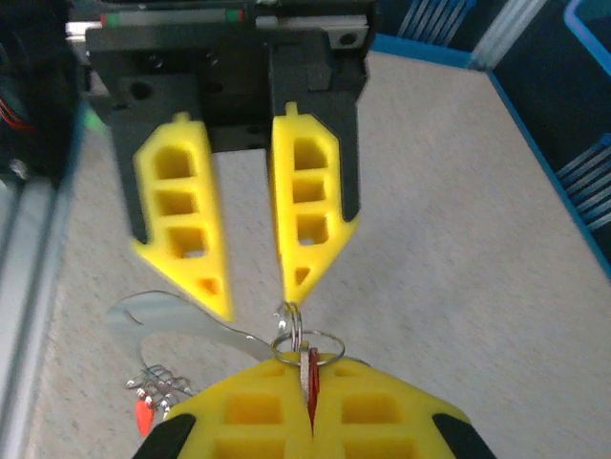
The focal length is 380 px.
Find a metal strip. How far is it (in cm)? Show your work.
Position in the image: (484, 61)
Edges: (494, 22), (516, 40)
Apparent size = √((516 - 494)² + (40 - 22)²) = 28 px
True size ≈ 5.9 cm
Depth = focal length × true size / apparent size = 380 × 5.9 / 28 = 80.1 cm
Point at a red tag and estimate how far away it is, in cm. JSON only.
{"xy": [145, 413], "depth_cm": 29.7}
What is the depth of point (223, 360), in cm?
33.7
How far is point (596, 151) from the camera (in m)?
0.61
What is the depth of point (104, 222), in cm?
37.3
